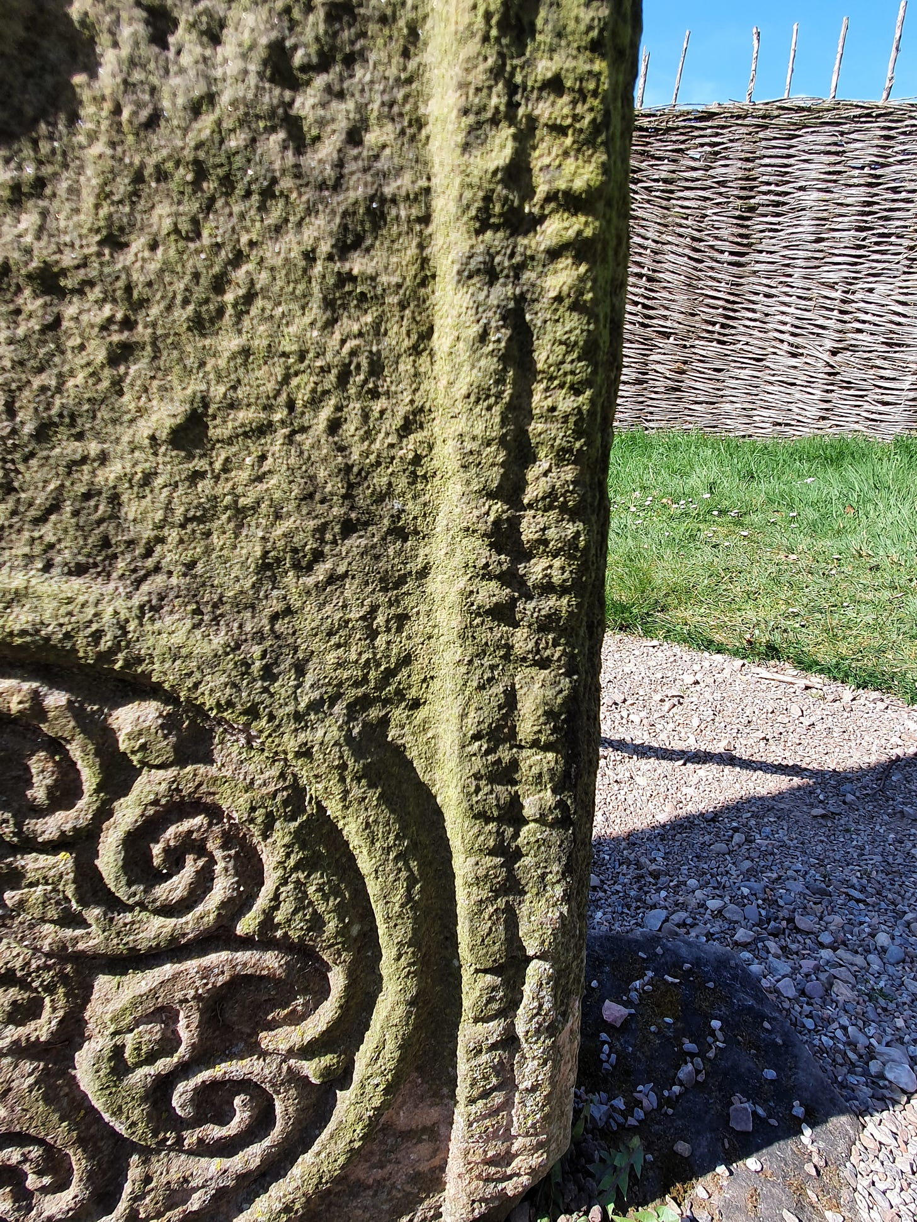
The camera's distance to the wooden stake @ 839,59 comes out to 16 feet.
